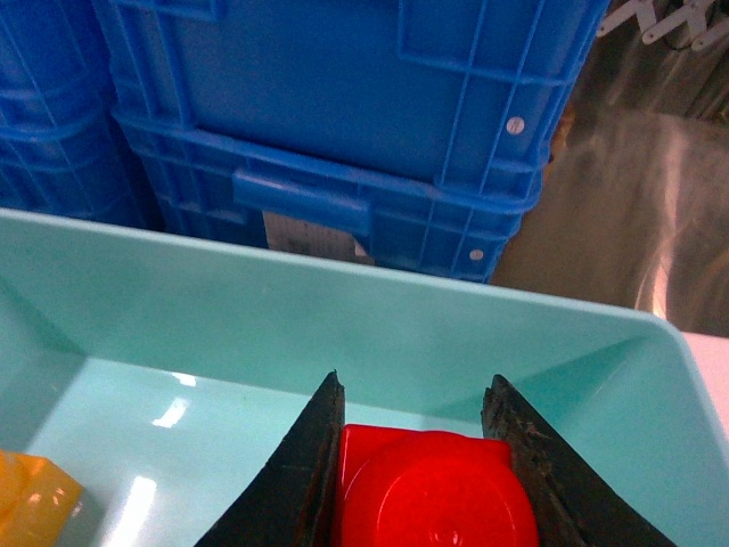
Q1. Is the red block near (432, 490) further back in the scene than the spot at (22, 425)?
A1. no

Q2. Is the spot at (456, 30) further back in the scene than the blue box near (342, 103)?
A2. no

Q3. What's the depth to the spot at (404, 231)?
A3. Roughly 33.8 cm.

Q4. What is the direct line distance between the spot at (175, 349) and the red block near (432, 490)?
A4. Straight line: 20.2 cm.

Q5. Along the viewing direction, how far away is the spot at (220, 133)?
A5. 32.6 cm or so.

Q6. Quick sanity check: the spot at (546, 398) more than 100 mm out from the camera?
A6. yes

